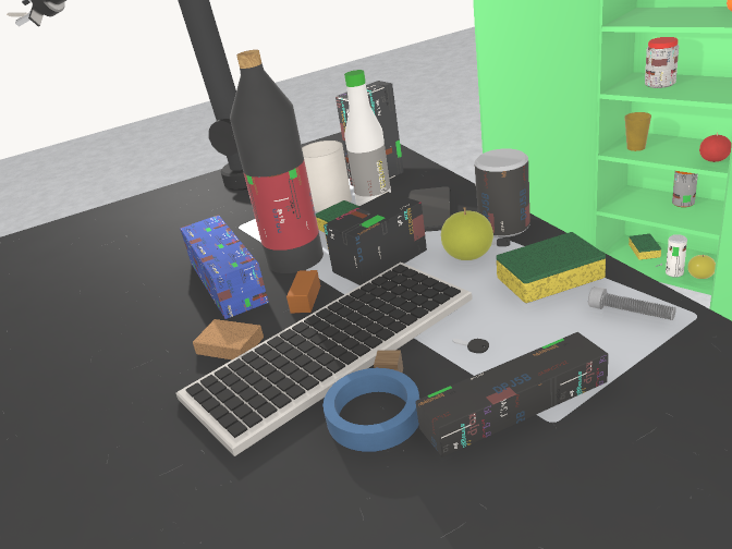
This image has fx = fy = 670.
depth of the can @ [503, 191] (inches):
37.1
depth of the box @ [376, 236] (inches):
35.7
depth of the block @ [303, 291] (inches):
34.8
depth of the phone @ [434, 206] (inches):
42.8
depth of the spot at [324, 212] (inches):
42.4
